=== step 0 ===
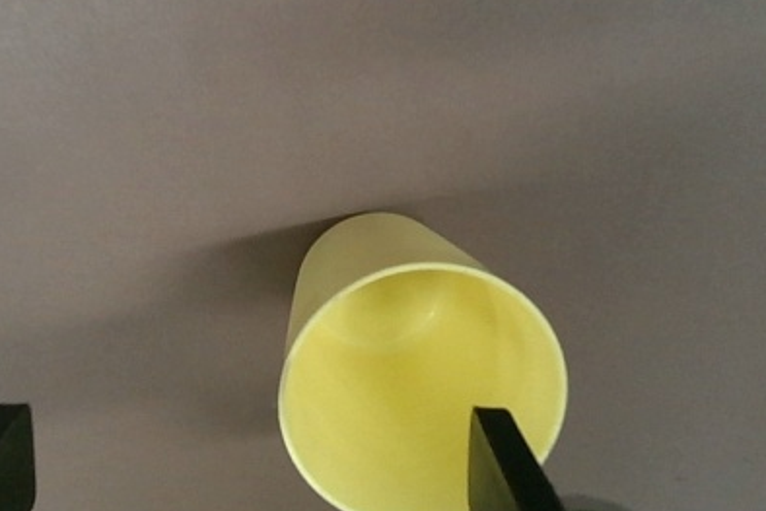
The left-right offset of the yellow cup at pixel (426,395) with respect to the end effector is 0.053m to the right.
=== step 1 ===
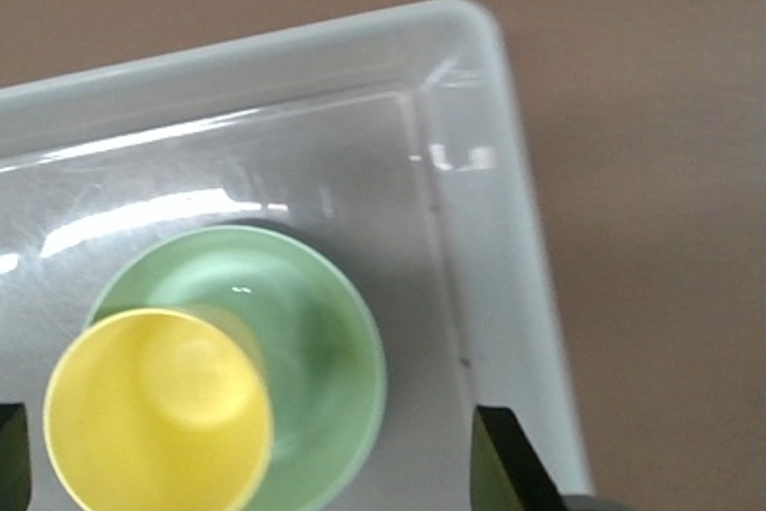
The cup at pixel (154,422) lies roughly 0.166m from the fingertips.
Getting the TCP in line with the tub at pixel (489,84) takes 0.072m to the right and 0.082m up.
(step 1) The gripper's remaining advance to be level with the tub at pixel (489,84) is 0.089m.
